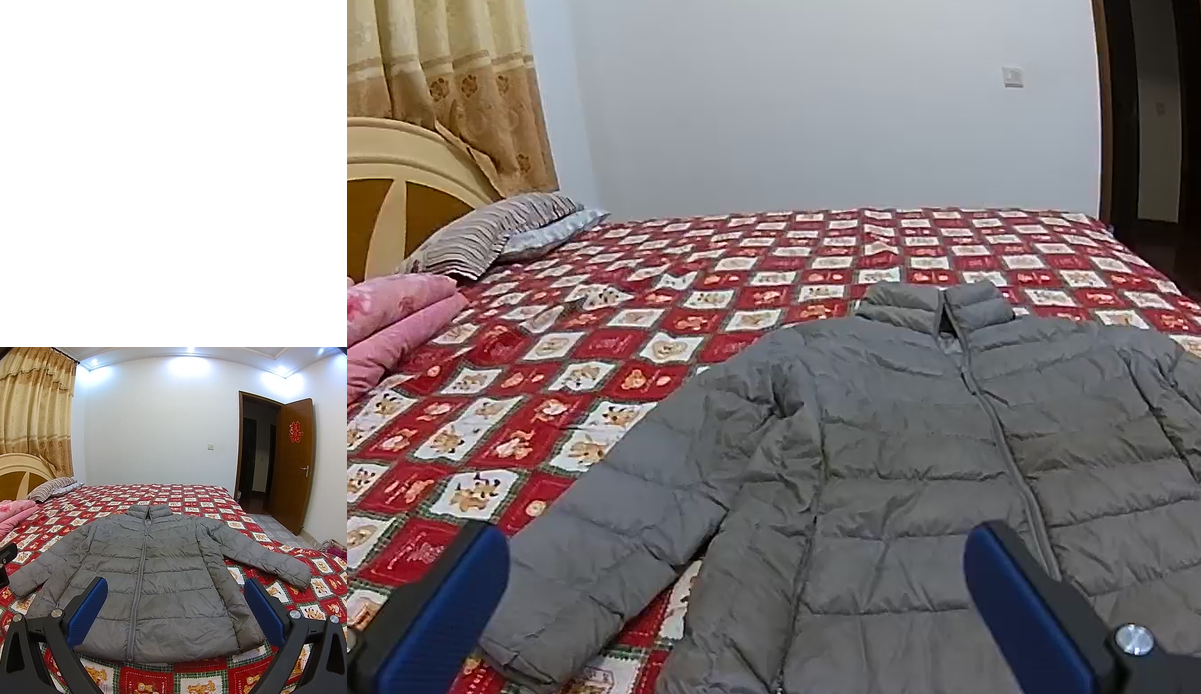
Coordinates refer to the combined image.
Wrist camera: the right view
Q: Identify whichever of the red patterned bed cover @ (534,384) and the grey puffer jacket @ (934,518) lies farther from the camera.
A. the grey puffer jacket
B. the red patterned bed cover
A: B
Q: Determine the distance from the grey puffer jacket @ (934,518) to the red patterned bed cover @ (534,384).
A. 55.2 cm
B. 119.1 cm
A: A
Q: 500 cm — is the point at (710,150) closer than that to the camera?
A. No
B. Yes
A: B
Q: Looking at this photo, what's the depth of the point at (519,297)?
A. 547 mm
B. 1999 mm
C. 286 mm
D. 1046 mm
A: D
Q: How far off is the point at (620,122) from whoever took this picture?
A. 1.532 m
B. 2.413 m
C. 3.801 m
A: B
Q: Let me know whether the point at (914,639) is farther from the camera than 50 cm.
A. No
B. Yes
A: A
